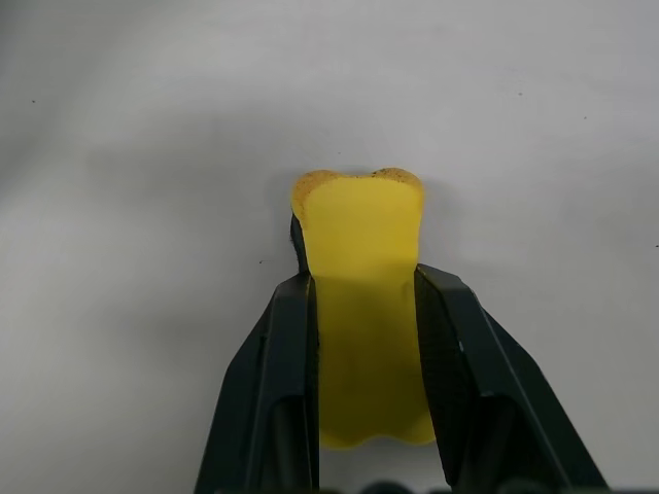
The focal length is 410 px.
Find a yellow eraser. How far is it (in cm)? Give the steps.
Location: (366, 216)
Edge pixels: (357, 176), (368, 439)
Span in the image = √((368 − 357)² + (439 − 176)²) = 263 px
Real span ≈ 6.1 cm
Distance = focal length × real span / span in the image = 410 × 6.1 / 263 = 9.5 cm
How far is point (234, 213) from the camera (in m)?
0.120
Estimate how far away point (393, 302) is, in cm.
9.4
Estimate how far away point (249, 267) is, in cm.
11.5
